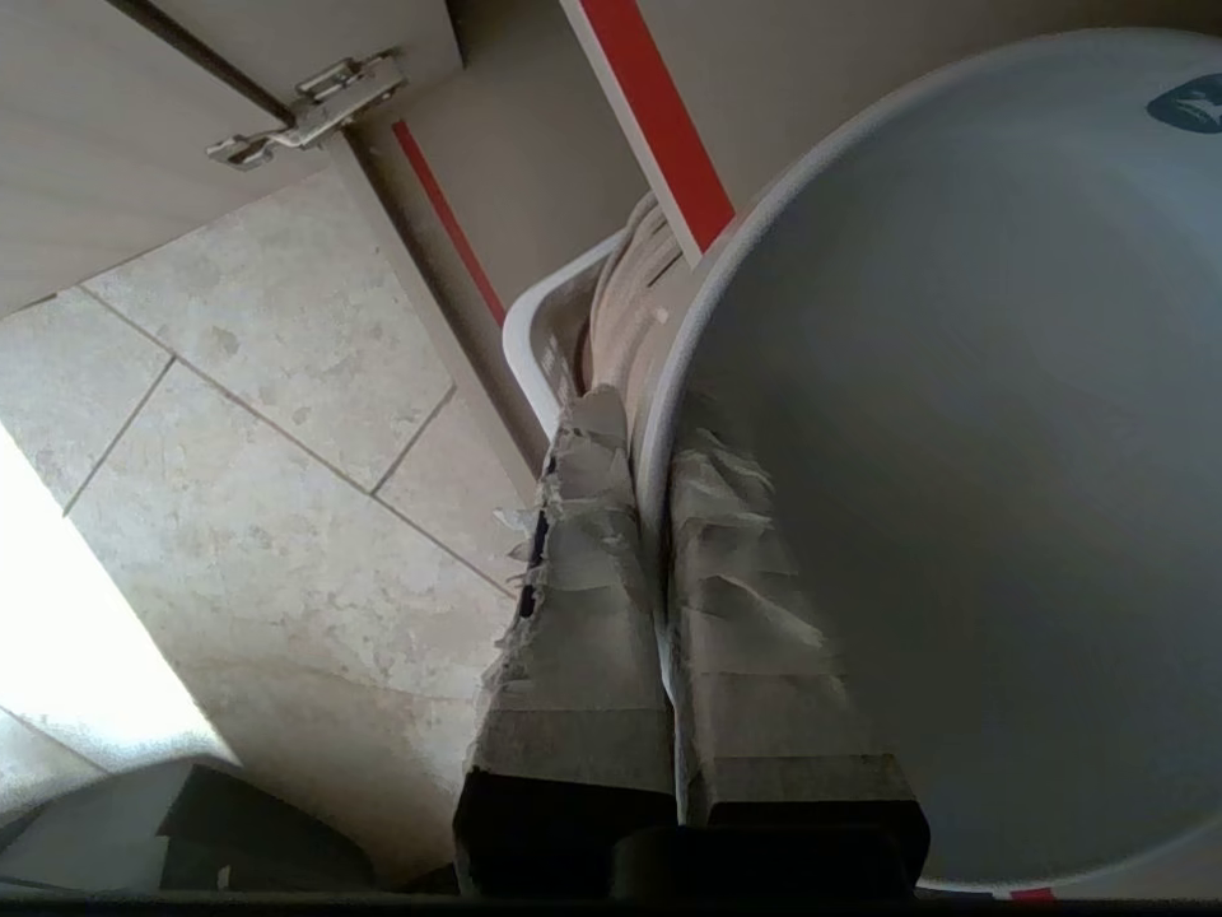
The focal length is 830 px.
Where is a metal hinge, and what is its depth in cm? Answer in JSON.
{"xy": [355, 84], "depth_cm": 44.1}
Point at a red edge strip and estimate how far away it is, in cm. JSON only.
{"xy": [401, 129], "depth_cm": 55.0}
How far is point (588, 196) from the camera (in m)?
0.56
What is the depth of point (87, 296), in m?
0.63
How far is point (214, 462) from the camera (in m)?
0.66
